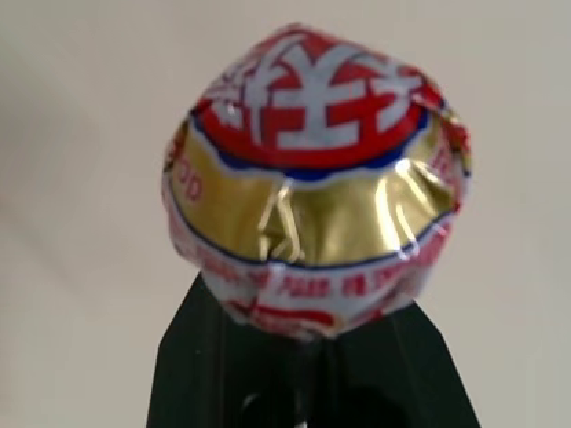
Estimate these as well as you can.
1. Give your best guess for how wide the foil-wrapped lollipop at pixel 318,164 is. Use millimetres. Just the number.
33
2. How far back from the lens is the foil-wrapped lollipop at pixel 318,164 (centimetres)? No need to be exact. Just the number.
6
